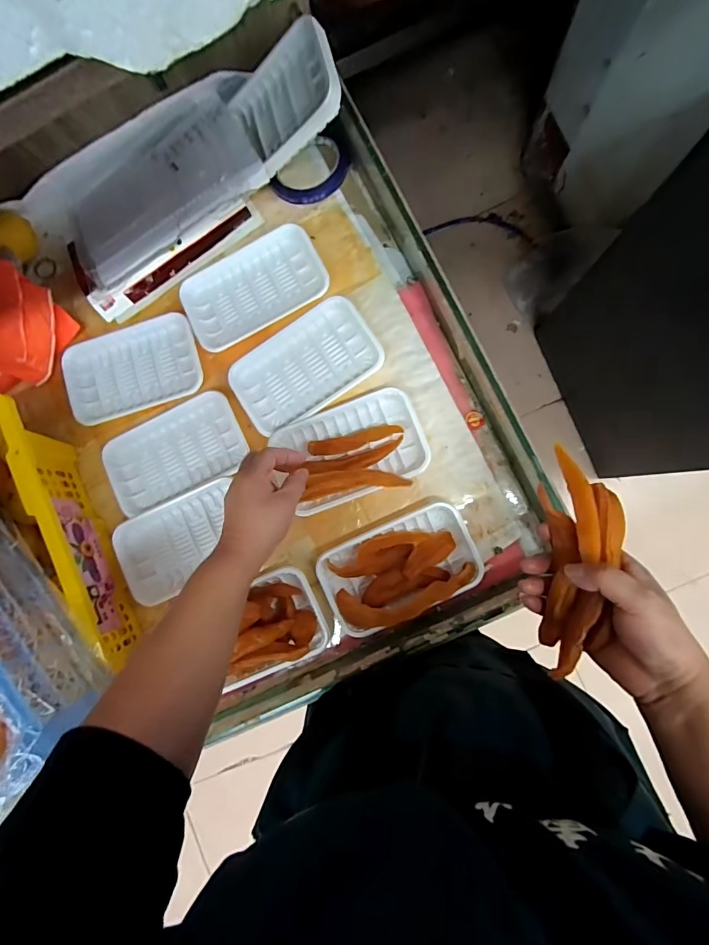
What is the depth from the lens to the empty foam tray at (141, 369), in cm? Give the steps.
Opposite edges: (66, 392), (197, 349)
Actual size across the view ≈ 17.9 cm
Size in the image = sqrt((197 - 66)^2 + (392 - 349)^2) = 138 px
Focal length ≈ 430 px
Depth = focal length * actual size / size in the image = 430 * 17.9 / 138 = 55.8 cm
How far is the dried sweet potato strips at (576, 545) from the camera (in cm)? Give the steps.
Opposite edges: (558, 444), (560, 680)
Actual size across the view ≈ 18.4 cm
Size in the image = sqrt((560 - 558)^2 + (680 - 444)^2) = 236 px
Depth = focal length * actual size / size in the image = 430 * 18.4 / 236 = 33.5 cm
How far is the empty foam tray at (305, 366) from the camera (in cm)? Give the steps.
Opposite edges: (243, 409), (366, 324)
Actual size across the view ≈ 18.6 cm
Size in the image = sqrt((366 - 243)^2 + (409 - 324)^2) = 150 px
Depth = focal length * actual size / size in the image = 430 * 18.6 / 150 = 53.3 cm
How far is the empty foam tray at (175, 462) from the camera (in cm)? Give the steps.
Opposite edges: (109, 481), (238, 422)
Actual size across the view ≈ 18.3 cm
Size in the image = sqrt((238 - 109)^2 + (481 - 422)^2) = 142 px
Depth = focal length * actual size / size in the image = 430 * 18.3 / 142 = 55.4 cm
